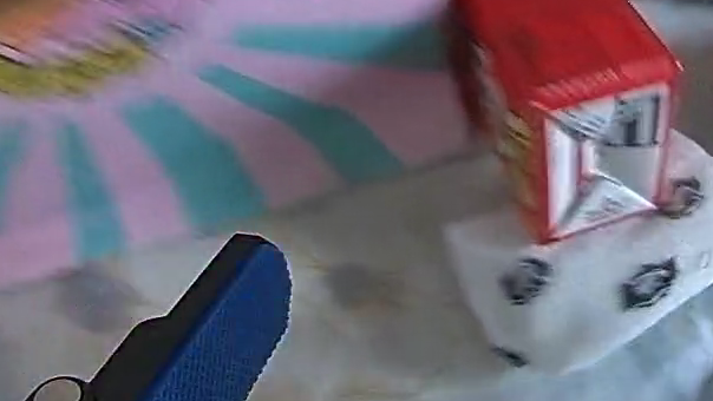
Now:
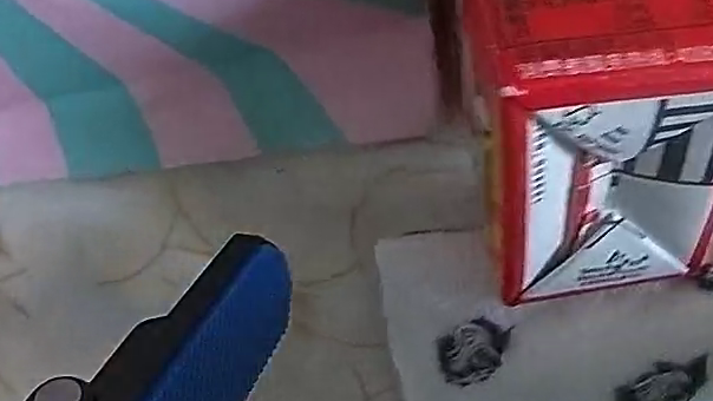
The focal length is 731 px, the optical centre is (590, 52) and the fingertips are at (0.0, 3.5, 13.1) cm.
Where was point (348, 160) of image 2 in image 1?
[409, 179]
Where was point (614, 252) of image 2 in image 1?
[605, 198]
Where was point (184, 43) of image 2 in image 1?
[292, 117]
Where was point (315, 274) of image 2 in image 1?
[397, 263]
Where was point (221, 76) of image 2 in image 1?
[310, 136]
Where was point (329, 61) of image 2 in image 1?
[389, 113]
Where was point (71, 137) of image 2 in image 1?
[193, 201]
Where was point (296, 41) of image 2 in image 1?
[365, 103]
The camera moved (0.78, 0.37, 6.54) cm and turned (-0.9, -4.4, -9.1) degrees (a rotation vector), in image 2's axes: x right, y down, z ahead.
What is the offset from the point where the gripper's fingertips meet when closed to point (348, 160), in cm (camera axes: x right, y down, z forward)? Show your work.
Same point in image 1: (409, 179)
Lens distortion: small
With the camera's turn undone = (409, 179) rotated by (0.9, 4.4, 9.1) degrees = (451, 140)
Shift in x = 451 - 348 = 103 px
Pixels from centre = 451 - 590 = -139 px
Depth = (focal length * move right - pixels from centre * move ahead) / shift = (731 * 0.78 - (-139) * 6.54) / 103 = (570.18 - (-909.06)) / 103 = 1479.24 / 103 = 14.4 cm
Right of the camera: about -5.0 cm
Down from the camera: about 2.2 cm
Offset = (right, down, depth) - fingertips = (-5.0, 2.2, 14.4) - (0.0, 3.5, 13.1) = (-5.0, -1.3, 1.3) cm
Is that point where the fingertips would close? no
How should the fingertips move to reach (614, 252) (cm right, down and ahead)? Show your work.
Same point in image 1: (605, 198)
Lens distortion: small
With the camera's turn undone = (605, 198) rotated by (0.9, 4.4, 9.1) degrees = (639, 192)
Shift in y = 192 - 252 = -60 px
Pixels from centre = 192 - 52 = 140 px
Depth = (focal length * move down - pixels from centre * move ahead) / shift = (731 * 0.37 - 140 * 6.54) / (-60) = (270.47 - 915.6) / (-60) = -645.13 / (-60) = 10.8 cm
Right of the camera = (x - centre x) * depth / focal length = (614 - 590) * 10.8 / 731 = 0.4 cm
Down from the camera = (y - centre y) * depth / focal length = (252 - 52) * 10.8 / 731 = 3.0 cm
Offset = (right, down, depth) - fingertips = (0.4, 3.0, 10.8) - (0.0, 3.5, 13.1) = (0.4, -0.5, -2.3) cm
Is that point where the fingertips would close? maybe
